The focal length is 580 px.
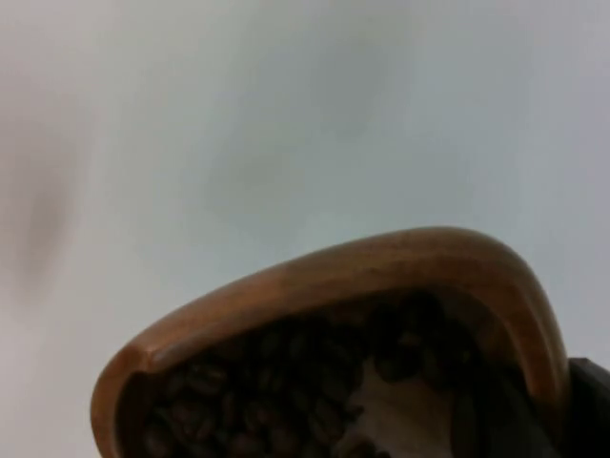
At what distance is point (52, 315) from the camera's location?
1.199 ft

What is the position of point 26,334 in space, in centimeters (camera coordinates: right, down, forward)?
(-17.3, 5.5, 36.5)

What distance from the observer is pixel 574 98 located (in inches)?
14.57

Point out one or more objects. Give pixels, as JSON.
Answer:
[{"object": "cup", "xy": [381, 272]}]

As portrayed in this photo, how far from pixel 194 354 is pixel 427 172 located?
0.894 feet

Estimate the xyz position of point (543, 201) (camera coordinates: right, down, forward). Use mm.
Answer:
(151, -28, 369)

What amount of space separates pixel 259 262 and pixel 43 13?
20.7 centimetres

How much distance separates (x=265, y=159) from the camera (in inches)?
14.49

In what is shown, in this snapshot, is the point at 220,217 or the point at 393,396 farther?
the point at 220,217

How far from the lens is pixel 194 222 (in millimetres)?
367

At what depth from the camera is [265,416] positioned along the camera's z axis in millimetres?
135

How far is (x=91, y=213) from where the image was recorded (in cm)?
36.7

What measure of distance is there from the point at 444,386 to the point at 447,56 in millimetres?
290

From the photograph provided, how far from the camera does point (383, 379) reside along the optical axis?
13.5cm

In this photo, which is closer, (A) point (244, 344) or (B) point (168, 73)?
(A) point (244, 344)

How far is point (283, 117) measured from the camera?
14.52 inches

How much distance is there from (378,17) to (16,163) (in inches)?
9.66
